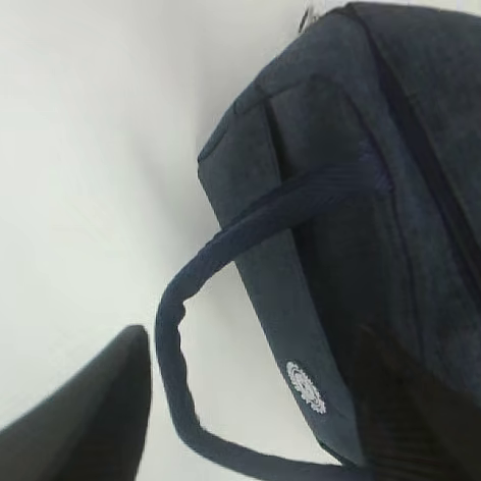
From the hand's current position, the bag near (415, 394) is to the right.
